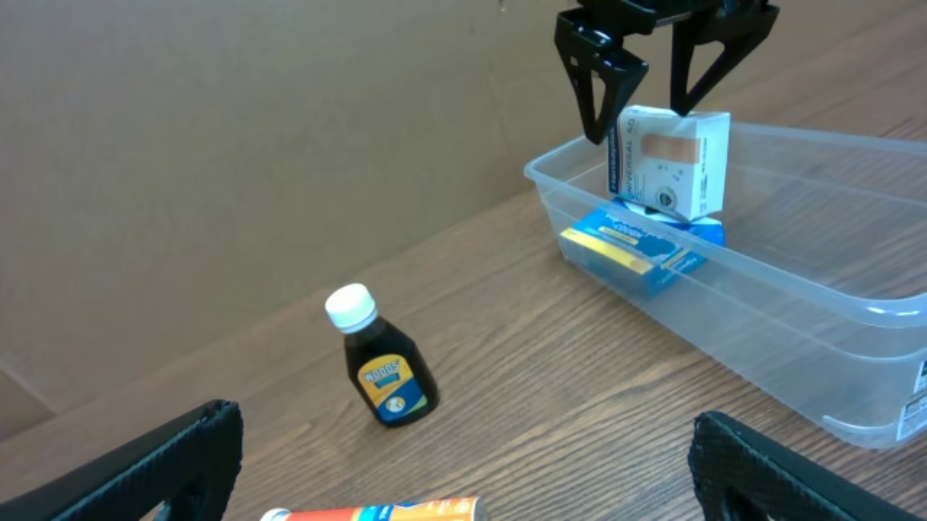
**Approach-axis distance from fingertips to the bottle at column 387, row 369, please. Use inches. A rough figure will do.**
Approx. 7 in.

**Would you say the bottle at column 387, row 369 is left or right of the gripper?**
The bottle at column 387, row 369? left.

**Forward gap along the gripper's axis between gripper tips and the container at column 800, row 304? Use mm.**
I'd say 107 mm.

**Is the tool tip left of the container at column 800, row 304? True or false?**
True.

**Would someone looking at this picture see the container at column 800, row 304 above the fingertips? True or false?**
True.

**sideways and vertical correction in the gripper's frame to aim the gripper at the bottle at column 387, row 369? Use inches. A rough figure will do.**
Shift 2 in left and 5 in down.

